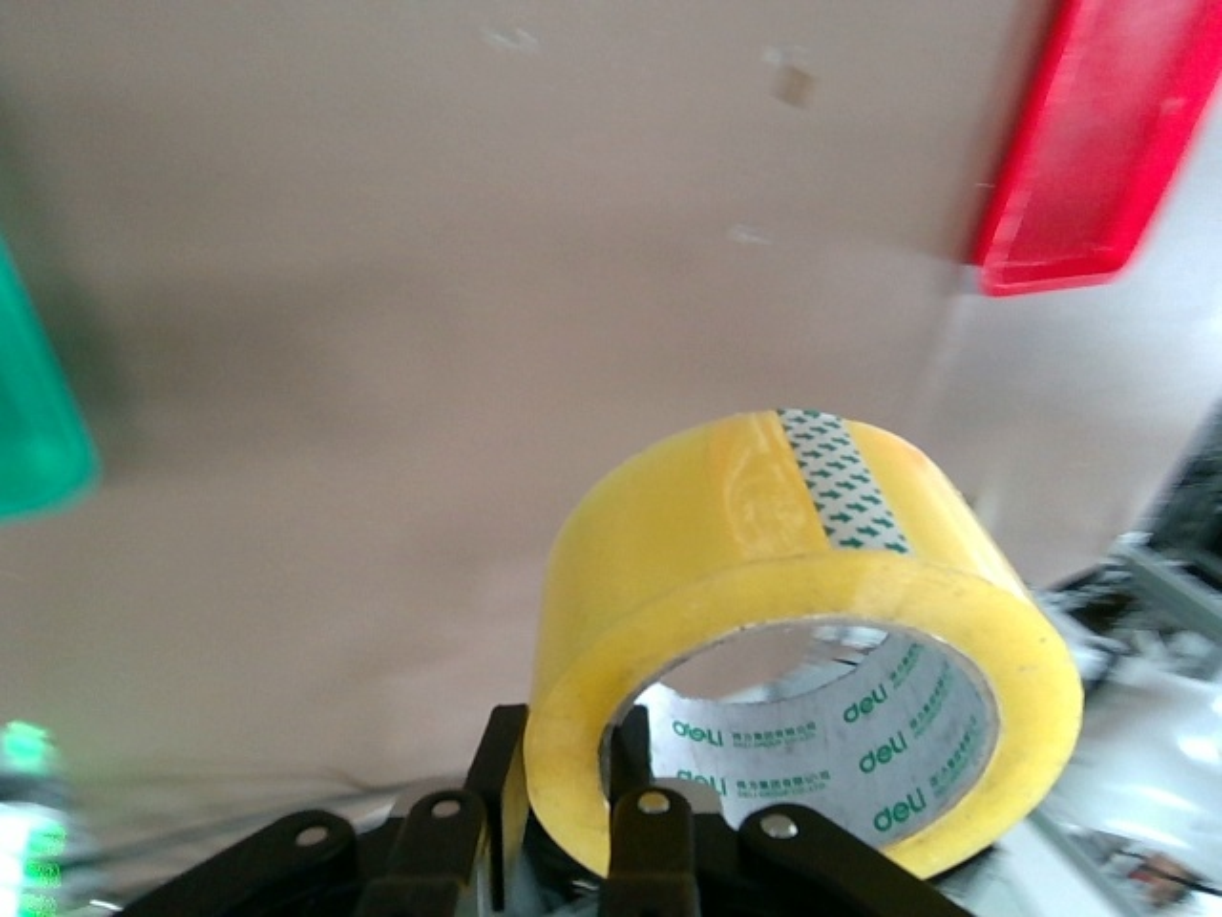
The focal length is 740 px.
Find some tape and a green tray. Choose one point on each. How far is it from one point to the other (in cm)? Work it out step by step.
Tape: pixel (927, 721), depth ≈ 16.7 cm
Green tray: pixel (48, 459), depth ≈ 44.0 cm
Difference in the image plane ≈ 41.7 cm
Depth difference = 44.0 - 16.7 = 27.3 cm
Total distance = sqrt(difference in the image plane^2 + depth difference^2) = sqrt(41.7^2 + 27.3^2) = 49.8 cm
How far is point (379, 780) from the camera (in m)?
0.78
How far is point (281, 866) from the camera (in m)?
0.10
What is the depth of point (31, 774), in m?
0.58
